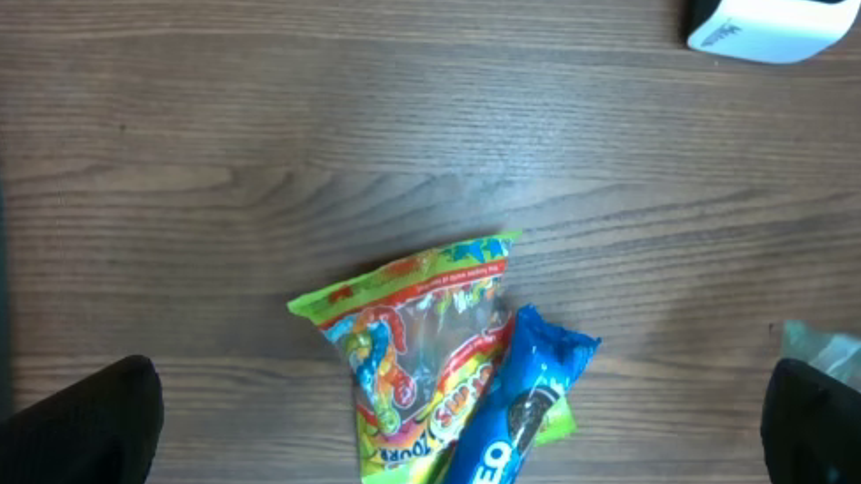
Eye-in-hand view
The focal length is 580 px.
How far should you strafe to line up with the gummy bag at pixel (413, 318) in cm?
2.3 cm to the left

Figure out whether the blue Oreo pack lies left or right of the hand.
right

please estimate depth for the blue Oreo pack
I need it in cm.
34.1 cm

